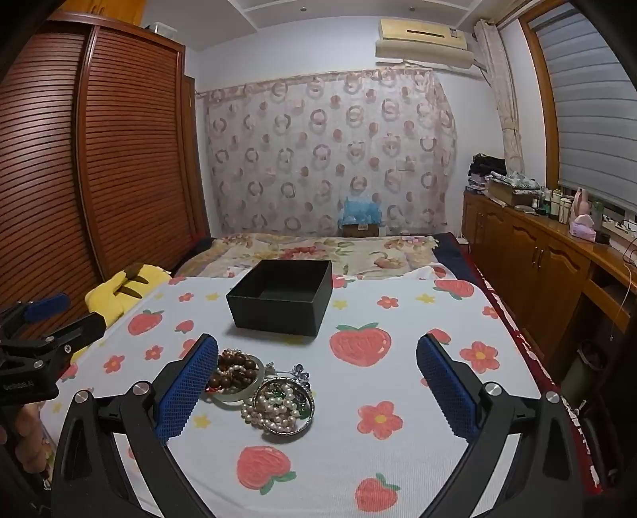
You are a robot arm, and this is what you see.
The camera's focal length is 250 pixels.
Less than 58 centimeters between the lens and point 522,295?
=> No.
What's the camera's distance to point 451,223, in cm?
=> 203.5 centimeters.
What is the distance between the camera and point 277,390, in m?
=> 0.219 meters.
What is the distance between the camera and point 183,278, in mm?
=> 526 millimeters.
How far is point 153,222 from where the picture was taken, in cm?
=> 101.4 centimeters.
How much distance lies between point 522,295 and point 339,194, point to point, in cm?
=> 167.9 centimeters.
